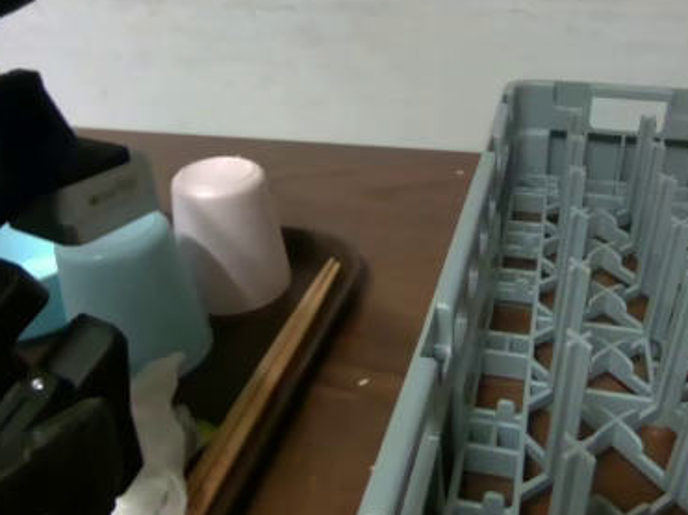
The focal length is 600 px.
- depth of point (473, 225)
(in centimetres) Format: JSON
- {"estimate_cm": 28}
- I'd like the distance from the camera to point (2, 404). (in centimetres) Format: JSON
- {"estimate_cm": 18}
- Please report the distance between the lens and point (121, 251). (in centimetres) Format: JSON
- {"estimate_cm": 32}
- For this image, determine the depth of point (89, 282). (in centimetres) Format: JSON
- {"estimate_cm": 32}
